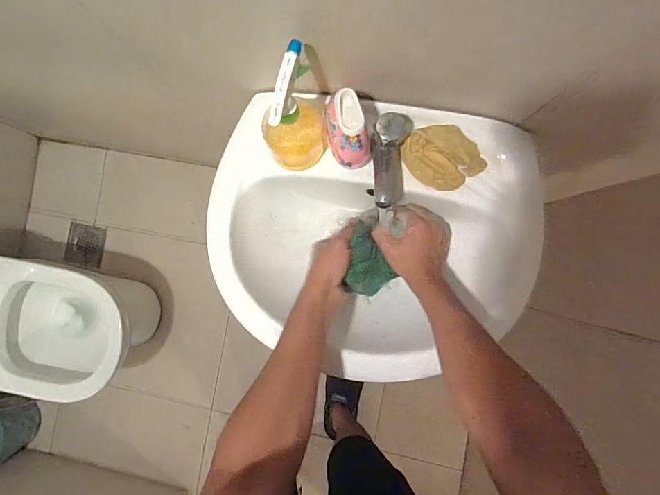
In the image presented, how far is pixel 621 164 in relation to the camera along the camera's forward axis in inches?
31.15

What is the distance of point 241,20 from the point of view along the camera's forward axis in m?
1.29

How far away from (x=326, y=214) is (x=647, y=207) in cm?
57.5

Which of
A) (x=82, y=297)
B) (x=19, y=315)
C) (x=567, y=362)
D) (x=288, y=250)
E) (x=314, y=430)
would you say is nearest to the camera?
(x=288, y=250)

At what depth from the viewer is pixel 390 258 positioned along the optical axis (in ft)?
1.95

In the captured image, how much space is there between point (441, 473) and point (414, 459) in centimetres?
9.5

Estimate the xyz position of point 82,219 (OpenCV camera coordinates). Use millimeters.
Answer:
(-1029, -116, 1551)

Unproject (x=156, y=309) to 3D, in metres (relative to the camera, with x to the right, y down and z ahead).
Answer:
(-0.684, 0.243, 1.489)

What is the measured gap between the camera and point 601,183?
83.8 cm

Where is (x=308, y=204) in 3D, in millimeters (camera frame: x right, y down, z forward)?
(-40, -75, 697)

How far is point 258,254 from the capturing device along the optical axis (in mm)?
680

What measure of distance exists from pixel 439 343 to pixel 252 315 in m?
0.28

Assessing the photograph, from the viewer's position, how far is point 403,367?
1.957 feet

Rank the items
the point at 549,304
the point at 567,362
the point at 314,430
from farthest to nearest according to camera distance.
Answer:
1. the point at 314,430
2. the point at 549,304
3. the point at 567,362

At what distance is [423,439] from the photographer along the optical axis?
4.423 ft

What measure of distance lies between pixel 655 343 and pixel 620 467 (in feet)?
0.78

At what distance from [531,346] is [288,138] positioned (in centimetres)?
81.6

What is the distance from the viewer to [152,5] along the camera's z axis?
4.249 feet

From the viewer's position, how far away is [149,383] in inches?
58.50

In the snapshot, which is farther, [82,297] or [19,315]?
[82,297]

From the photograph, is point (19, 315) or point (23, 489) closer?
point (19, 315)

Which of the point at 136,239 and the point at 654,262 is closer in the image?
the point at 654,262

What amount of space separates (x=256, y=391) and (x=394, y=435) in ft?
3.64
